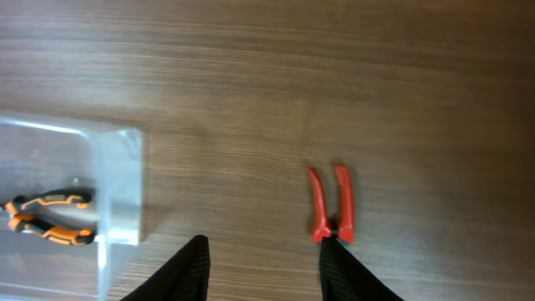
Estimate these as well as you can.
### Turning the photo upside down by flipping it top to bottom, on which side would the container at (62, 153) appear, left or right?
left

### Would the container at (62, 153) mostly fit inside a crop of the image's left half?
yes

